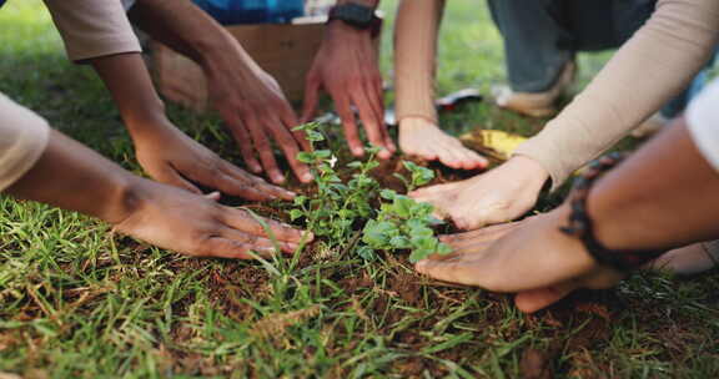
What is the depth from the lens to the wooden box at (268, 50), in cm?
114.9
